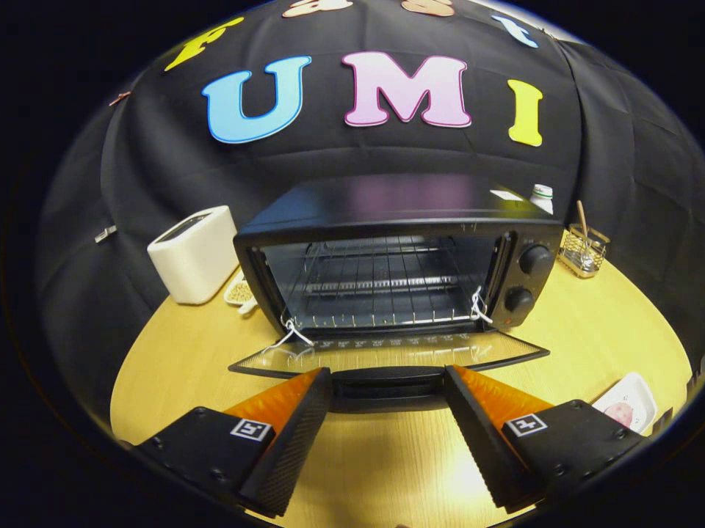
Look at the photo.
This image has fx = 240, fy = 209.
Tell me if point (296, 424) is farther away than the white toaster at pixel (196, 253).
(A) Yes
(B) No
(B) No
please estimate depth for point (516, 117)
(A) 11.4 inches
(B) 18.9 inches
(B) 18.9 inches
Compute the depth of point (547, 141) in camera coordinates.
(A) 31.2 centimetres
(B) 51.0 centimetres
(B) 51.0 centimetres
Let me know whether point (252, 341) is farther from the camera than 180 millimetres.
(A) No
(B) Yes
(B) Yes
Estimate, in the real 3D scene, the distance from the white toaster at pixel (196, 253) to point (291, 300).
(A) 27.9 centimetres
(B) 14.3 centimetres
(A) 27.9 centimetres
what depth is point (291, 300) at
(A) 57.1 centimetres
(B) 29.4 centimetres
(B) 29.4 centimetres
